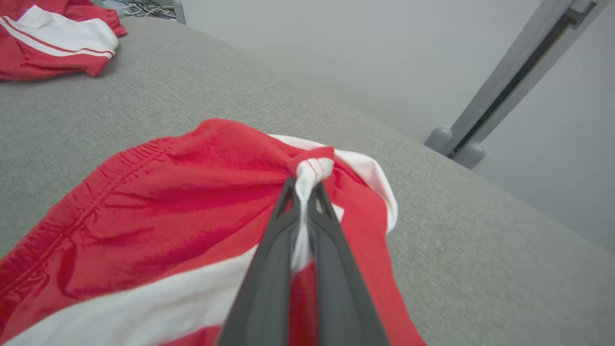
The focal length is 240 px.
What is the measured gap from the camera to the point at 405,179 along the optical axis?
217mm

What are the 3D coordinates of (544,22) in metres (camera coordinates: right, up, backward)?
(0.346, 0.214, -0.318)

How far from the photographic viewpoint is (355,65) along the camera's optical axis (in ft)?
1.763

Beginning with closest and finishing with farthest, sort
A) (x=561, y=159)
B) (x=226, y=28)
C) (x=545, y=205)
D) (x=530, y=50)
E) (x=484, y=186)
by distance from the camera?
(x=484, y=186), (x=530, y=50), (x=561, y=159), (x=545, y=205), (x=226, y=28)

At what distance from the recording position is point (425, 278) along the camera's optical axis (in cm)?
15.6

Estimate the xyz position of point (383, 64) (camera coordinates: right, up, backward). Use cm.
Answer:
(16.5, 22.5, -49.7)

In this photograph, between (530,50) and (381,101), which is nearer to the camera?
(530,50)

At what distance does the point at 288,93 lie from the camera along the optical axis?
0.294 meters

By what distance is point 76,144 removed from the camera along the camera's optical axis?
0.192 m

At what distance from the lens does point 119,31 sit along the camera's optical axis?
0.338 meters

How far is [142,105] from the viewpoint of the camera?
23.3 centimetres

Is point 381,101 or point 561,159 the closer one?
point 561,159

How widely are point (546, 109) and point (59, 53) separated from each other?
69.0cm

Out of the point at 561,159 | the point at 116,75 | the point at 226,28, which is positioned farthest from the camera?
the point at 226,28

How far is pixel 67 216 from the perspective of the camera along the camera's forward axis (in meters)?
0.126

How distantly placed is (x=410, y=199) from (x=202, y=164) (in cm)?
16.6

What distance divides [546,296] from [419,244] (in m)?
0.100

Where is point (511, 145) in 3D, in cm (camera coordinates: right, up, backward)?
(38.9, 4.5, -43.2)

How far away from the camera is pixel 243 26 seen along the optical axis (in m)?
0.686

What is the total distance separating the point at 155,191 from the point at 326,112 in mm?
201

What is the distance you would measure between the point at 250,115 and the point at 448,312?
232 mm

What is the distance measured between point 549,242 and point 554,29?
332 millimetres

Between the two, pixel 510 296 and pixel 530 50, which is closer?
pixel 510 296
